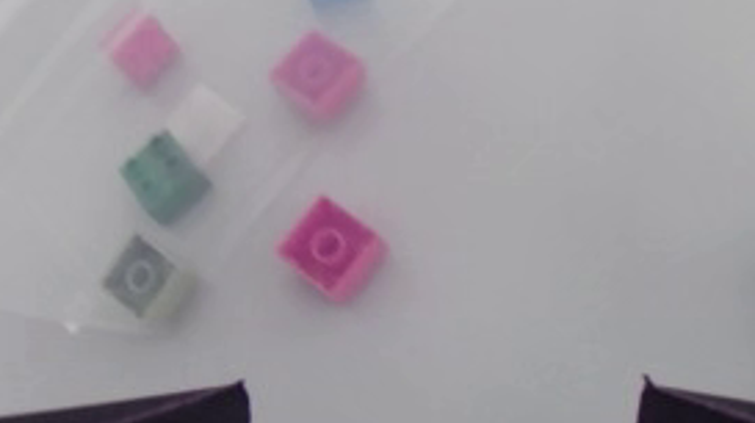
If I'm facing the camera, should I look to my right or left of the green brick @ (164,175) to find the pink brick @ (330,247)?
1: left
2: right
1
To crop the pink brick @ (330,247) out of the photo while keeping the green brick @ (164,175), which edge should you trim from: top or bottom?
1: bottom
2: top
1
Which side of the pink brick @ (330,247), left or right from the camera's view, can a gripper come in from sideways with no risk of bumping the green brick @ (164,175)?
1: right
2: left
1
